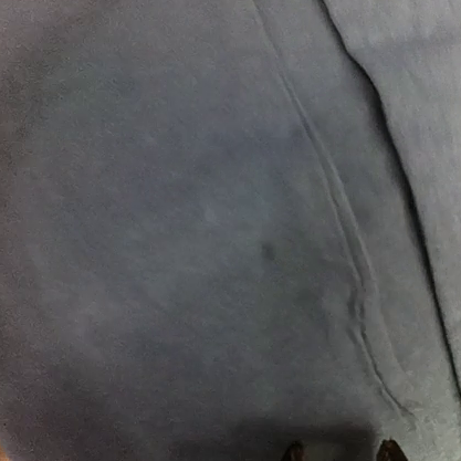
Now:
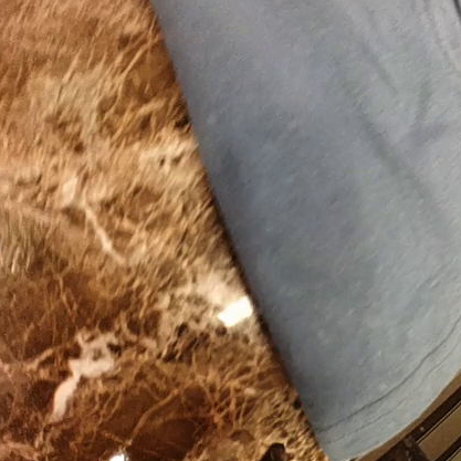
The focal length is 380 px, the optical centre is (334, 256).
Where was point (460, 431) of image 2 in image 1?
out of view
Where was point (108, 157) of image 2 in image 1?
out of view
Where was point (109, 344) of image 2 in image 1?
out of view
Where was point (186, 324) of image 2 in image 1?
out of view
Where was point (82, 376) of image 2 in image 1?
out of view
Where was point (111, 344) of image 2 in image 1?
out of view
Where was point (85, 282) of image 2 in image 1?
out of view
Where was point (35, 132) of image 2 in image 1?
out of view
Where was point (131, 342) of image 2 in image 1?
out of view
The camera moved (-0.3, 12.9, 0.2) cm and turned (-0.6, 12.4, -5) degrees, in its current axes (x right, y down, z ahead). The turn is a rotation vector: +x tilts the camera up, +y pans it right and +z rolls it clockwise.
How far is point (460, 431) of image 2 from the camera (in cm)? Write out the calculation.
In image 1: out of view, so can't triangulate
Depth ≈ 16.6 cm
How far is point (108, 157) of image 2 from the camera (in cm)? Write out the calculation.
In image 1: out of view, so can't triangulate
Depth ≈ 8.3 cm
